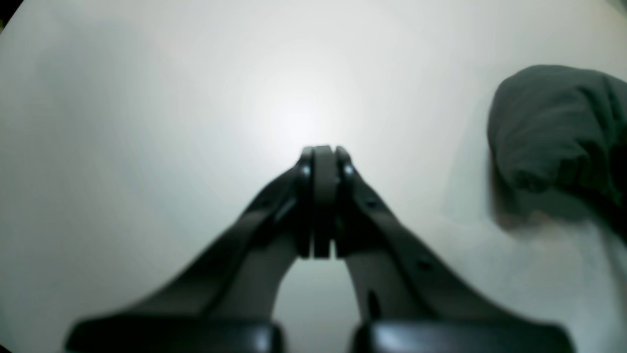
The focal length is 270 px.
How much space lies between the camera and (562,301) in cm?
21.6

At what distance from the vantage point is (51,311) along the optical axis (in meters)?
0.182

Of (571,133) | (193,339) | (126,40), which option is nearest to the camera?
(193,339)

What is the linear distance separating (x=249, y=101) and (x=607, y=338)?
36.5 centimetres

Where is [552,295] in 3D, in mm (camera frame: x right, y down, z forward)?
(194, 96, 217)

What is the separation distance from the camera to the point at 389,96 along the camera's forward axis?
27.2cm

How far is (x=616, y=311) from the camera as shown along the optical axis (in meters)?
0.217

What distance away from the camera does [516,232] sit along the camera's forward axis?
23.3cm

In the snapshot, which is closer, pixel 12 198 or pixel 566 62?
pixel 12 198

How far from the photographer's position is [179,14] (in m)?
0.285

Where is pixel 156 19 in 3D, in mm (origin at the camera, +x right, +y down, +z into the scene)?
(-172, -169, 279)

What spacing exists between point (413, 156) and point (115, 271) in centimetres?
26.1

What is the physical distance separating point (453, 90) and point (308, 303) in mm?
256

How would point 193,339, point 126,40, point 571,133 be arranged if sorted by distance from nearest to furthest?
point 193,339
point 571,133
point 126,40

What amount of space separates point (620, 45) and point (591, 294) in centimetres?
34.8

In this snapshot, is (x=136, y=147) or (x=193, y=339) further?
(x=136, y=147)

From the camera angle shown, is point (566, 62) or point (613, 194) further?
point (566, 62)

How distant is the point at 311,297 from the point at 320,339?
2.9 centimetres

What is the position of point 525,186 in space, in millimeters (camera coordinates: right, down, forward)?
(169, 5, 216)

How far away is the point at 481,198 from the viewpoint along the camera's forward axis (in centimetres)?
24.2

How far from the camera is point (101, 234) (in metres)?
0.202

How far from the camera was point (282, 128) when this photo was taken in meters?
0.248

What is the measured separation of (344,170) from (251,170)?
14.8 centimetres
